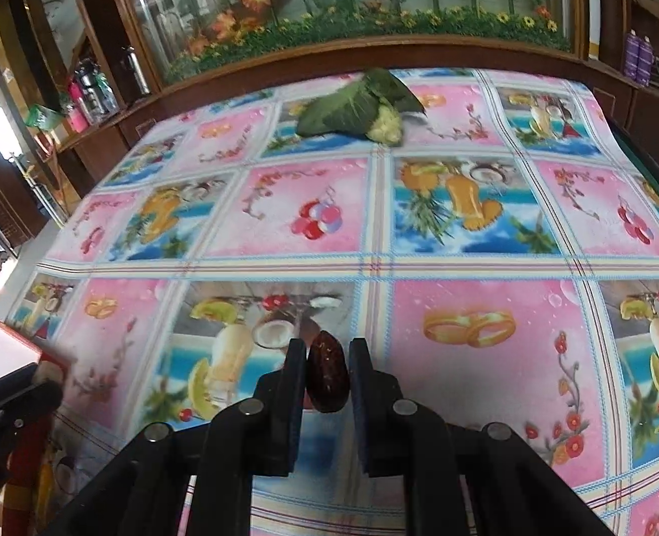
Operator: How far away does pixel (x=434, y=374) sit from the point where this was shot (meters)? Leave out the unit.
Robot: 0.144
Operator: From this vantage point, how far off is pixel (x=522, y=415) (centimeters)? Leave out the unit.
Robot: 11.9
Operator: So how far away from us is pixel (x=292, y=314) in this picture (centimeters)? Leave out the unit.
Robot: 18.4
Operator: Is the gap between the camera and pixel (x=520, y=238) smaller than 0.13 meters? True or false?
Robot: False.
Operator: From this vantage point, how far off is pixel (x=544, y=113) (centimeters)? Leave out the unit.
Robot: 28.7
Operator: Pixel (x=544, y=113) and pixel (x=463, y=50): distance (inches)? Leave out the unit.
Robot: 31.3
